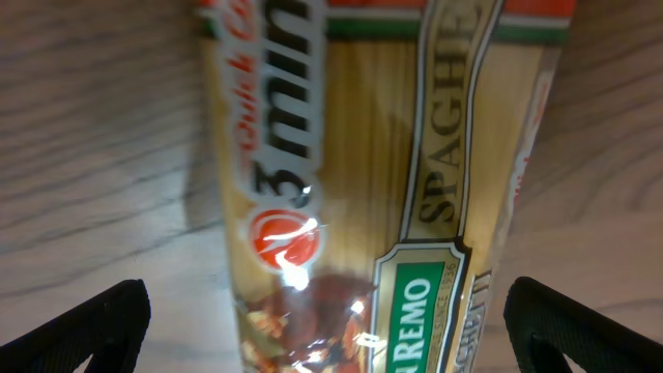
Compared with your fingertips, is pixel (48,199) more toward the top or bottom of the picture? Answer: top
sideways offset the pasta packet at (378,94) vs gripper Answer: right: 0.010 meters
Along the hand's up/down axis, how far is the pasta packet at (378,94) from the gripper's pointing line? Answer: up: 0.060 meters
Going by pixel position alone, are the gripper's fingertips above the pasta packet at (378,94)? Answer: no
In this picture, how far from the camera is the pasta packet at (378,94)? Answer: ~0.067 meters
